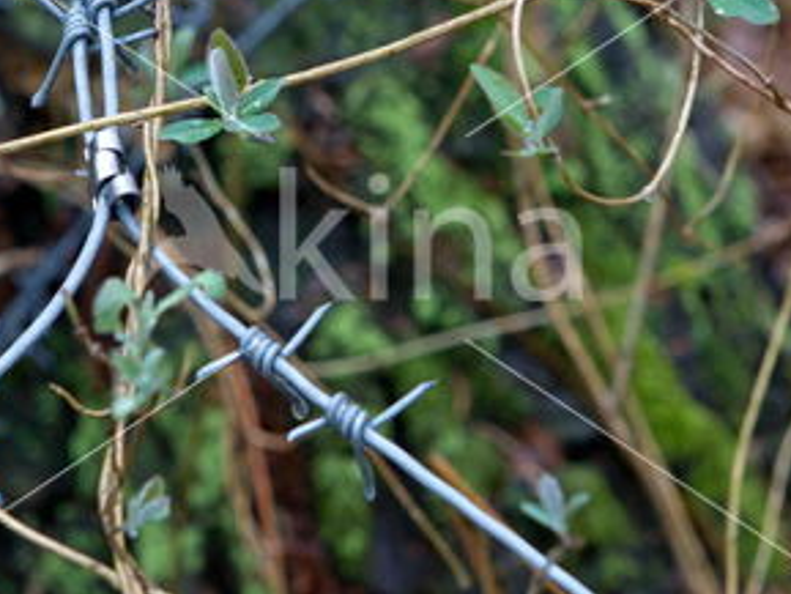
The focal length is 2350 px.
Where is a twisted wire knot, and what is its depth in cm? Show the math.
Position in the image: (357, 425)
Edges: (294, 442), (433, 387)
Size in the image = sqrt((433 - 294)^2 + (442 - 387)^2) = 149 px
Physical size ≈ 3.6 cm
Depth = focal length * physical size / size in the image = 2350 * 3.6 / 149 = 56.8 cm
